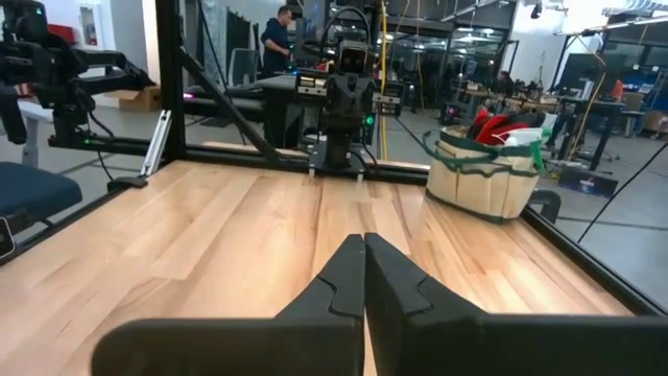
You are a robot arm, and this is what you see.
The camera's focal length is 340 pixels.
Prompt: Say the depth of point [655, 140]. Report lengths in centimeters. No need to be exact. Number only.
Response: 601

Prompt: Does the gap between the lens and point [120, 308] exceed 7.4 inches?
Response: yes

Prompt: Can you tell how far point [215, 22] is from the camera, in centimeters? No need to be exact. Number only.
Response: 476

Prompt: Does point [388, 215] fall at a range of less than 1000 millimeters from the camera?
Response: yes

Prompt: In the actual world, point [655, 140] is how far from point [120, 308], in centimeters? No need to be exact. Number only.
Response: 836

